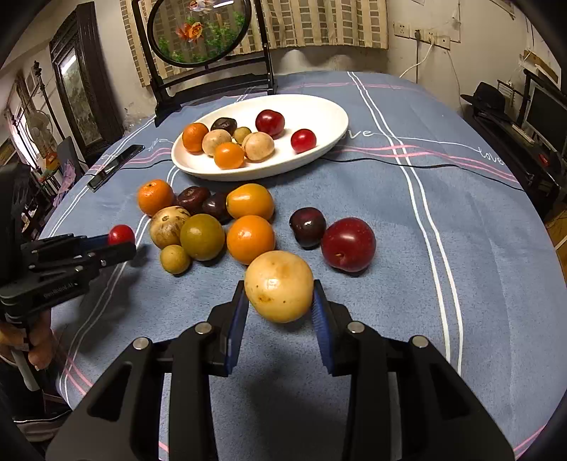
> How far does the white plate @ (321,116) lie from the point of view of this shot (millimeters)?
300
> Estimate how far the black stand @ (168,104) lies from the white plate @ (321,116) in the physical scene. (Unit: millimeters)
510
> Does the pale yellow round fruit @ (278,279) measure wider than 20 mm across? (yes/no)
yes
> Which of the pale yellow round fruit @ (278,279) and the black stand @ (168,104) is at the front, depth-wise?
pale yellow round fruit
